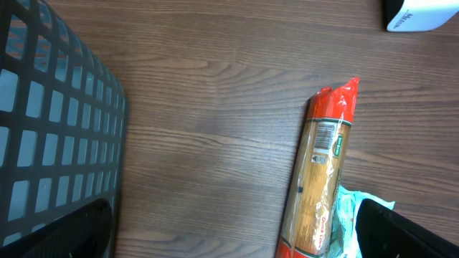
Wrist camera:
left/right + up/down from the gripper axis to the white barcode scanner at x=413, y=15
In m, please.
right by 0.281 m; up by 0.074 m
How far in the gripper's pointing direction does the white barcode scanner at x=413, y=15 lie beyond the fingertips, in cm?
approx. 32.5 cm
